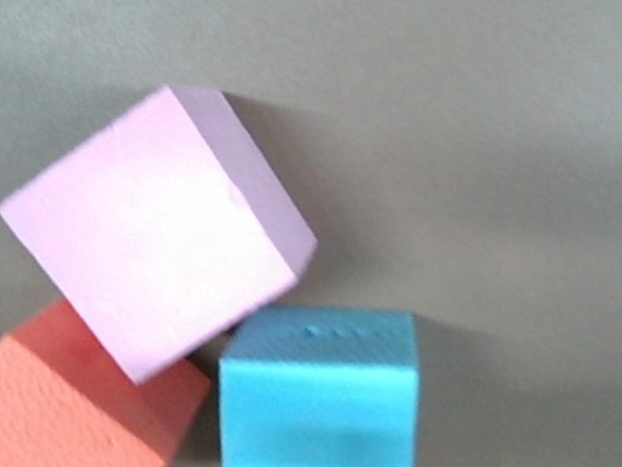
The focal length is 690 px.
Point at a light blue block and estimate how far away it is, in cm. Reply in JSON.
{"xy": [318, 428], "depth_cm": 20.8}
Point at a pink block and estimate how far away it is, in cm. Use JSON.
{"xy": [156, 229], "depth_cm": 19.0}
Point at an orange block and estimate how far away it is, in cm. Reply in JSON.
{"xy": [45, 434], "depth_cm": 20.5}
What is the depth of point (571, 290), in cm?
25.9
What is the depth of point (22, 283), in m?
0.26
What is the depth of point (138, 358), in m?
0.20
